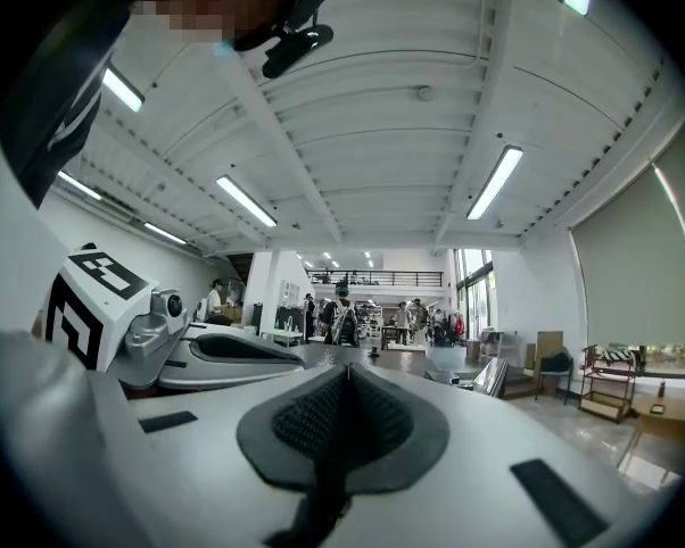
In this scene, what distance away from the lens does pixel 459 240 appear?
313.3 cm

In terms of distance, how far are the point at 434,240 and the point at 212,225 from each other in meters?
5.234

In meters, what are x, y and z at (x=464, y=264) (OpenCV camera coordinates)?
(4.326, -0.362, 5.305)

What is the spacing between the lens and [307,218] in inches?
129.42

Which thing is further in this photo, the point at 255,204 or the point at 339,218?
the point at 339,218

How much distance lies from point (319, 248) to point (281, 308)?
1.796 meters

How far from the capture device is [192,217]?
3.335m

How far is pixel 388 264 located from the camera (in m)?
5.815

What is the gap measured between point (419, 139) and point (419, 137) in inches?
1.07

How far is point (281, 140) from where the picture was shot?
1.601 metres

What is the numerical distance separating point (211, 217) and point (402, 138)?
411.6cm

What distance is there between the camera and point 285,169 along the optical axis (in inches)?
84.58

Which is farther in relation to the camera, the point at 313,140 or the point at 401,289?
the point at 401,289

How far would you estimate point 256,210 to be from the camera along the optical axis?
99.84 inches

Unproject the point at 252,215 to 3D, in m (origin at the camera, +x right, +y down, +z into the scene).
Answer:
(-1.896, -1.231, 3.294)

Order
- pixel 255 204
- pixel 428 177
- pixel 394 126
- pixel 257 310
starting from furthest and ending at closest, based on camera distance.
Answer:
pixel 257 310 → pixel 255 204 → pixel 428 177 → pixel 394 126

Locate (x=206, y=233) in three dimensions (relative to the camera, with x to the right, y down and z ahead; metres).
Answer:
(-3.682, -1.105, 3.937)

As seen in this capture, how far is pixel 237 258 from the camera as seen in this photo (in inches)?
192.90

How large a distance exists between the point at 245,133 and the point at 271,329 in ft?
12.615

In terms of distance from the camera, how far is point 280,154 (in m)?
1.760

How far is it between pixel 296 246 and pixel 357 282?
2.436 meters

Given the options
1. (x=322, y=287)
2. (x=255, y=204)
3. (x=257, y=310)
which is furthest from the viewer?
(x=322, y=287)

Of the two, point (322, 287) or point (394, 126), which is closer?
point (394, 126)
